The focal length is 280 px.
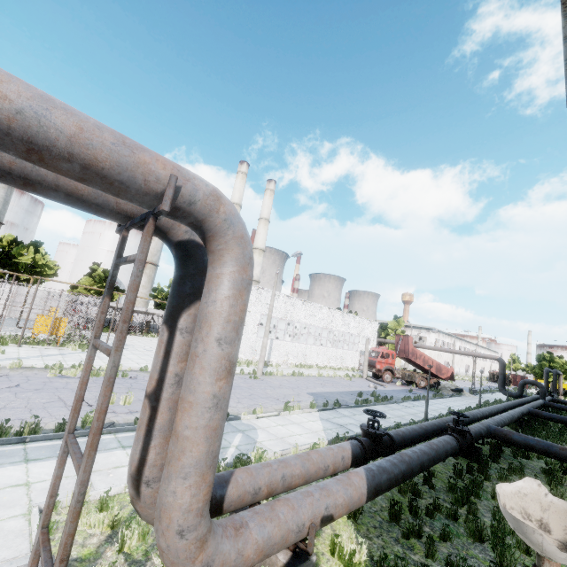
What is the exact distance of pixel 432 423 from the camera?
36.4ft

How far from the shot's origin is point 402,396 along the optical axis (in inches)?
985

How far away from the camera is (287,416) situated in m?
13.1

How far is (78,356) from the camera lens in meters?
18.2

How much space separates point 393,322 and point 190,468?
52.3 meters

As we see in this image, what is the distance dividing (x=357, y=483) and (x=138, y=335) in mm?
37510

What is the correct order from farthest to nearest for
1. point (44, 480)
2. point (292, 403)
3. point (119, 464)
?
point (292, 403)
point (119, 464)
point (44, 480)

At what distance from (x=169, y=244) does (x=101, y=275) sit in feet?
145

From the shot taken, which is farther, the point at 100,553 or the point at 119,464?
the point at 119,464

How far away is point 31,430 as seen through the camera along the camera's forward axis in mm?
7465

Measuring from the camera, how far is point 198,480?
120 inches

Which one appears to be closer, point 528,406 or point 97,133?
point 97,133

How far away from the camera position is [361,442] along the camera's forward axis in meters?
7.48

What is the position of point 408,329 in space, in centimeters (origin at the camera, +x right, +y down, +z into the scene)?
(2902, 1056, 6562)

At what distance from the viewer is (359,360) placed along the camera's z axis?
1694 inches

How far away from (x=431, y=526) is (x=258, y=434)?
5737 mm

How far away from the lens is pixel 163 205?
109 inches

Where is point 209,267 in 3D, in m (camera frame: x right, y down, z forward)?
(-0.91, -0.19, 3.50)

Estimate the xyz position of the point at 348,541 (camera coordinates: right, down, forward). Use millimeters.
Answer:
(1208, 4790, 5258)

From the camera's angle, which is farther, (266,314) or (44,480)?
(266,314)

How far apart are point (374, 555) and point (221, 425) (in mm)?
4723

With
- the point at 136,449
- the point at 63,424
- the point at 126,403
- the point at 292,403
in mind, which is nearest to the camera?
the point at 136,449

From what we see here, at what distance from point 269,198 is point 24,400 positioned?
2024 inches
